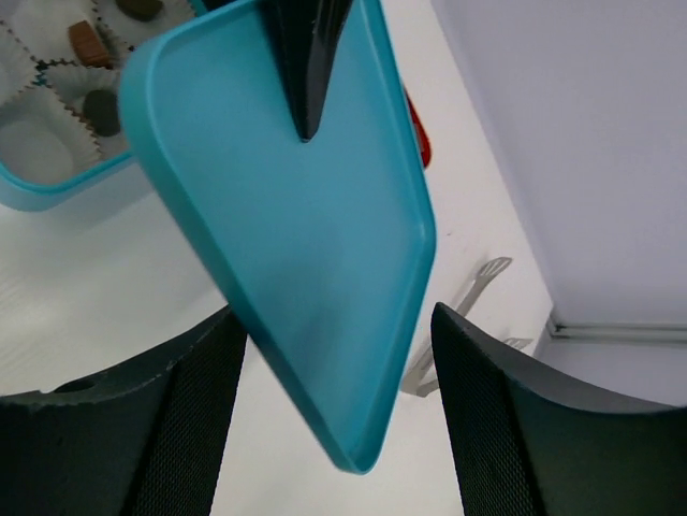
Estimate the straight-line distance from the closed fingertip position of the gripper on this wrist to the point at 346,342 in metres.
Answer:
0.05

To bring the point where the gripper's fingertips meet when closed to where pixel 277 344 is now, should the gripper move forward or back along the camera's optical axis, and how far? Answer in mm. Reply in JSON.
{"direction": "back", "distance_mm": 21}

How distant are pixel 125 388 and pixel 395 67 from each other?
22.1 cm

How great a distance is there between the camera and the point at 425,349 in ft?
1.68

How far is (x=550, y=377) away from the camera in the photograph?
8.4 cm

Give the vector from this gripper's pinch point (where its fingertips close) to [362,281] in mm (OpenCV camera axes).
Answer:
(11, -6, 63)

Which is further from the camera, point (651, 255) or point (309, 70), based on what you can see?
point (651, 255)

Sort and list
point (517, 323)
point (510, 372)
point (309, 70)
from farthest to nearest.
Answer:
point (517, 323) → point (309, 70) → point (510, 372)

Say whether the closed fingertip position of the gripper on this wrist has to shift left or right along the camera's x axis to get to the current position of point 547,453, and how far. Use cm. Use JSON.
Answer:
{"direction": "right", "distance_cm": 3.3}

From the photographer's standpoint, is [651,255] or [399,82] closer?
[399,82]

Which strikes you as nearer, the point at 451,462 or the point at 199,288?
the point at 199,288

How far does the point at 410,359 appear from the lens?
1.617 ft

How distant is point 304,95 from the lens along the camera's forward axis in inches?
6.08

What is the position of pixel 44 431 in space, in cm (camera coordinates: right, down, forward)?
(-3.6, 2.1, 5.0)

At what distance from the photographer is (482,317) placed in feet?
2.00

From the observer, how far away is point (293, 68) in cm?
14.9

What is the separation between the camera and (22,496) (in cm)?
5.1

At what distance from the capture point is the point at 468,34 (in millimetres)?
620

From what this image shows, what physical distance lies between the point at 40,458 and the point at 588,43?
0.68 meters

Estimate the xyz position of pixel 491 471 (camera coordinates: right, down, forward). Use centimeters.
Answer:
(3.1, 4.5, 8.7)

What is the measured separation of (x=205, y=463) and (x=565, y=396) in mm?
84

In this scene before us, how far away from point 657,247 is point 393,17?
1.734 ft

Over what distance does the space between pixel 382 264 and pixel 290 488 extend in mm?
247

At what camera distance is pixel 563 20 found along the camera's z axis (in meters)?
0.55

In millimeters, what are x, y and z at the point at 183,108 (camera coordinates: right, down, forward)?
(-43, -40, 111)

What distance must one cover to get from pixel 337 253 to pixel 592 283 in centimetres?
71.7

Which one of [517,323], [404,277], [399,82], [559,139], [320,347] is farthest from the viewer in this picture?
[517,323]
